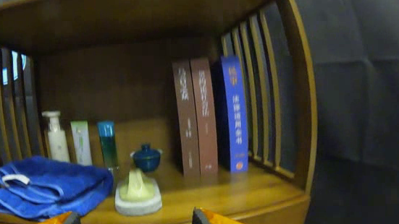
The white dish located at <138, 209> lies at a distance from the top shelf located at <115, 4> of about 357 millimeters.
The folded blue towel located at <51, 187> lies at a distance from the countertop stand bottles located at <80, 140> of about 230 millimeters.
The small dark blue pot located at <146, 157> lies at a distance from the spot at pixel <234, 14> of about 394 millimeters.
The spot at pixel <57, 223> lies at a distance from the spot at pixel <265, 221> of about 299 millimeters.
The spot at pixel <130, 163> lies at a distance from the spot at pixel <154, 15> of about 427 millimeters.
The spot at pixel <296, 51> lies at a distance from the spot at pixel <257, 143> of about 268 millimeters.
